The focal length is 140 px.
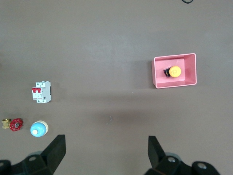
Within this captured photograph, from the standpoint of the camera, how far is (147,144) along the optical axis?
594mm

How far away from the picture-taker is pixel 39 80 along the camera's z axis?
0.559 meters

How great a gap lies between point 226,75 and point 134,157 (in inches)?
19.73

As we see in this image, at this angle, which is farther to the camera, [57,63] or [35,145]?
[35,145]

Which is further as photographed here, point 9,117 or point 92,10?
point 9,117

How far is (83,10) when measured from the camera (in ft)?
1.719

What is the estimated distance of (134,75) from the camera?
0.557 meters

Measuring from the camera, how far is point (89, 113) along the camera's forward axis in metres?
0.577

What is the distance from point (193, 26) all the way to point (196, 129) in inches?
16.19

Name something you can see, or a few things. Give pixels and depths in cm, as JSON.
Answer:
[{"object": "button", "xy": [175, 72], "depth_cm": 47.3}, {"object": "box", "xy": [174, 84], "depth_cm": 50.8}]

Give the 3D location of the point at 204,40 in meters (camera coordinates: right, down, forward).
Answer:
(0.335, -0.184, 0.537)

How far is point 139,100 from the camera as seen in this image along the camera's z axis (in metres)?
0.570

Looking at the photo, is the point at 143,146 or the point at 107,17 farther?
the point at 143,146

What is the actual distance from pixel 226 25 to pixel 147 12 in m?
0.303

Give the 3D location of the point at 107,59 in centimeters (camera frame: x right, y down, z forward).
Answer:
(-3.7, -11.2, 54.8)

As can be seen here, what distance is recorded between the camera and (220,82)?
0.558 meters

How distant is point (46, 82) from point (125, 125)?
35.5 centimetres

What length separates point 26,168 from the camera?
97 millimetres
